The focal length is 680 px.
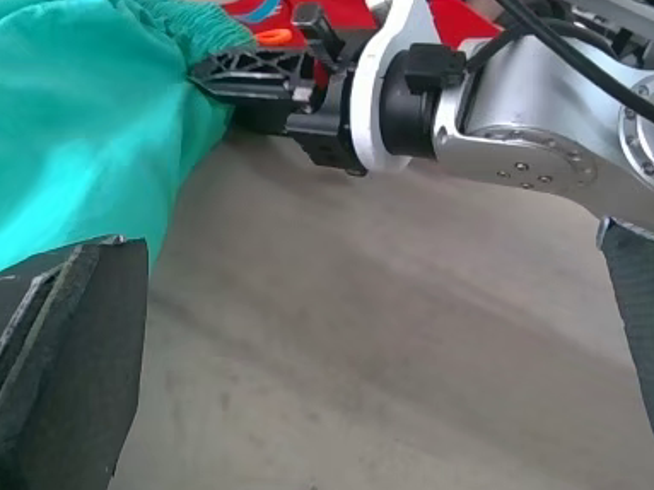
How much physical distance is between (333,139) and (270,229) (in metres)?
0.046

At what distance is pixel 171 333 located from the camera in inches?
8.40

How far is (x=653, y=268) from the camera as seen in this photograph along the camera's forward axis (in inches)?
3.49

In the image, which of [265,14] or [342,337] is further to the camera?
[265,14]

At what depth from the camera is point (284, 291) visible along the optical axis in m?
0.251

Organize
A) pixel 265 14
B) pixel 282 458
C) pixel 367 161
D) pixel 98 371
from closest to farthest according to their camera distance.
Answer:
pixel 98 371, pixel 282 458, pixel 367 161, pixel 265 14

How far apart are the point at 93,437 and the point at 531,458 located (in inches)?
7.32

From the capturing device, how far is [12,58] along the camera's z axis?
0.741 feet

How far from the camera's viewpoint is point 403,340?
252 millimetres

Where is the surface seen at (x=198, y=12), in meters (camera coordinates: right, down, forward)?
(-0.063, -0.114, 0.324)

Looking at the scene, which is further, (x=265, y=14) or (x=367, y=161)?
(x=265, y=14)

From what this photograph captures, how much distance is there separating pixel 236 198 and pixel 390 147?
0.069m

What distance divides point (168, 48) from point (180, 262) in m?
0.111

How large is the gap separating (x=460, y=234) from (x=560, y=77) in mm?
102

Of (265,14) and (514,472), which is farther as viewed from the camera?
(265,14)

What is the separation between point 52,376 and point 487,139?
0.204 metres

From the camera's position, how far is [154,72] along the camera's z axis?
288mm

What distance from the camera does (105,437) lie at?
0.078 meters

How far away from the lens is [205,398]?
7.91 inches

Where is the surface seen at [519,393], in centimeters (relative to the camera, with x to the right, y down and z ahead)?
(7.0, 5.4, 25.1)

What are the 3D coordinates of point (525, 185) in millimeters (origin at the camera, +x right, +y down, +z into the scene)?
(74, -23, 255)

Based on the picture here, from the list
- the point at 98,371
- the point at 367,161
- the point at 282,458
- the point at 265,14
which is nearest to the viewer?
the point at 98,371

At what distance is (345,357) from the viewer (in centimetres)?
23.5
